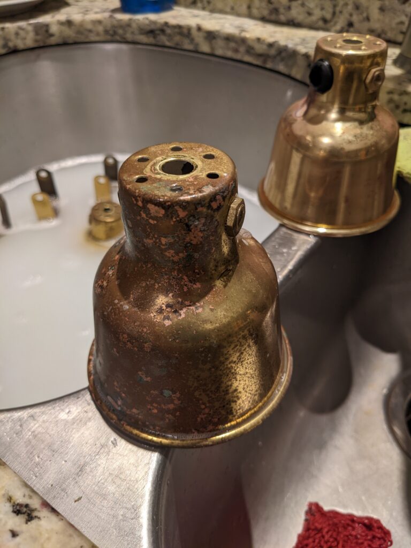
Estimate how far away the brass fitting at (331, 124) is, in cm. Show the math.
Edge pixels: (328, 34), (328, 236)
Actual span ≈ 11.9 cm
Apparent span = 236 − 34 = 202 px
Focal length ≈ 430 px
Depth = focal length × actual span / apparent span = 430 × 11.9 / 202 = 25.3 cm
